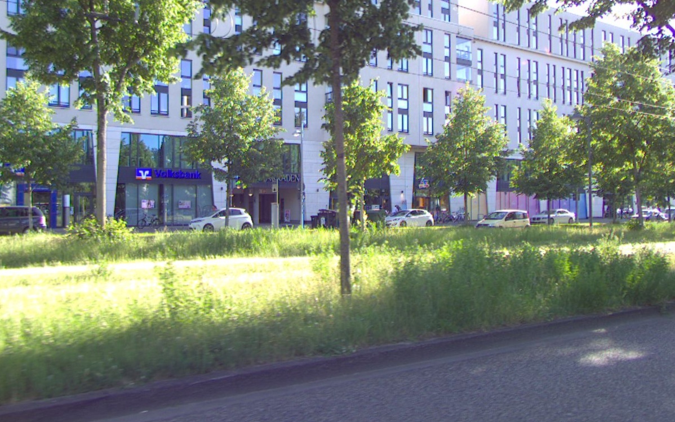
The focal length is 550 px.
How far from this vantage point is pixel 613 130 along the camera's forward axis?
108 feet

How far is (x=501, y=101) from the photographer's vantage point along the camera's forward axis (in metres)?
66.9

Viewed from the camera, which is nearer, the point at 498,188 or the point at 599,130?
the point at 599,130

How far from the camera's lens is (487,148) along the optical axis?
42278 millimetres

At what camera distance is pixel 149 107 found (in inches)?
1614

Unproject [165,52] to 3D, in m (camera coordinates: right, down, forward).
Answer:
(-1.81, -1.60, 5.59)

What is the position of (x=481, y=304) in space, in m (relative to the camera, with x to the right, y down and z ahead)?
(1.59, 1.01, 6.56)

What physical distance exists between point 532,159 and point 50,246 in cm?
4464

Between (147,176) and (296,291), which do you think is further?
(147,176)

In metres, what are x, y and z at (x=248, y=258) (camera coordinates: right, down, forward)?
(-2.18, 1.10, 13.36)

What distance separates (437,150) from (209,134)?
19.5 meters

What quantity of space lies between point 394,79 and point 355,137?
34.7m

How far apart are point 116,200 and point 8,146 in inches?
682

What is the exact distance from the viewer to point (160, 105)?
41.6 m

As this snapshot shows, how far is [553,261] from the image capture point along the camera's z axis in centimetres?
800

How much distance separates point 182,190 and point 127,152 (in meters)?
12.4

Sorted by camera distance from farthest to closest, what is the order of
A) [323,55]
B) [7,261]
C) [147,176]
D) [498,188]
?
[498,188]
[147,176]
[7,261]
[323,55]

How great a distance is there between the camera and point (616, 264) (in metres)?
8.56

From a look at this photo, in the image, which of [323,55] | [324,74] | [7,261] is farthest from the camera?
[7,261]

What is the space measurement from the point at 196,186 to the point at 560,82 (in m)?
51.3

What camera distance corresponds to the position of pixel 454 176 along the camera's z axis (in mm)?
40982

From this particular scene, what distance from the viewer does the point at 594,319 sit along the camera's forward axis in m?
7.43

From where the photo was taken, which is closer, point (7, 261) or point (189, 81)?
point (7, 261)
